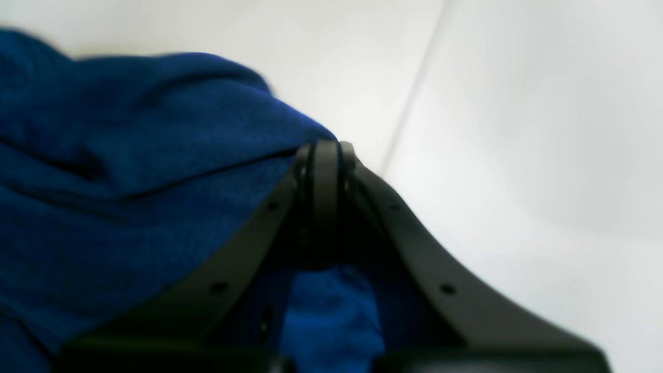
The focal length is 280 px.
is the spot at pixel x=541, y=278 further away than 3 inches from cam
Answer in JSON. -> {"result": true}
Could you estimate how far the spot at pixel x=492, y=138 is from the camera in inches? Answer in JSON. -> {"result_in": 5.3}
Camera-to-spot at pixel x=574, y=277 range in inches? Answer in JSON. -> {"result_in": 5.6}
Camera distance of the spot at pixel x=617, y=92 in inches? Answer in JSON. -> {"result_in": 5.1}
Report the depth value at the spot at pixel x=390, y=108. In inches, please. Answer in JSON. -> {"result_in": 5.3}
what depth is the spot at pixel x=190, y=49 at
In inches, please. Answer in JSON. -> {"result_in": 5.4}
